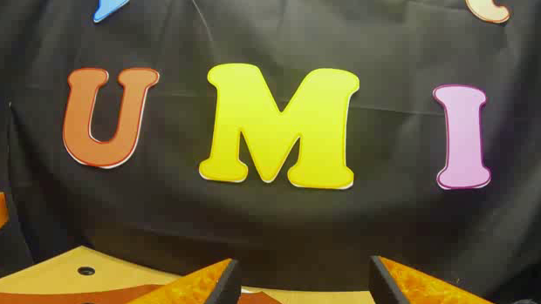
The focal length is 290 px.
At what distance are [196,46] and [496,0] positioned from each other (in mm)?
819

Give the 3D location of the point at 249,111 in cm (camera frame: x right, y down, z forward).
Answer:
(-4.3, -9.5, 56.9)

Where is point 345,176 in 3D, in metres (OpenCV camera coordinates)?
(0.156, 0.059, 0.564)

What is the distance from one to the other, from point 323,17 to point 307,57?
0.11 m

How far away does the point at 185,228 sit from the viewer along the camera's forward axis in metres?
0.60

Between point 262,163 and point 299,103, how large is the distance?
0.524 feet

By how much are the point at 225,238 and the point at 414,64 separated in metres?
0.61

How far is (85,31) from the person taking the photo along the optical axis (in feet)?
1.81

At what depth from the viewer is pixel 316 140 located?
1.847 ft

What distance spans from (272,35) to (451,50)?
0.42 meters

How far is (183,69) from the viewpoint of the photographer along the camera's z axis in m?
0.57

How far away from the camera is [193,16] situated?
56.0 cm

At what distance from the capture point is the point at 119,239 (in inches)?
23.78

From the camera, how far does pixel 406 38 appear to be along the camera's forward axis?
0.53 meters

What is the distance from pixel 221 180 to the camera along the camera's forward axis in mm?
585

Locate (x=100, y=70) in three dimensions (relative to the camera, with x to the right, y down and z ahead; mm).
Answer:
(-424, -214, 568)

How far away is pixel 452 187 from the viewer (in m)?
0.54

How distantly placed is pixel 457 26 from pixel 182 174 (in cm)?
76.6
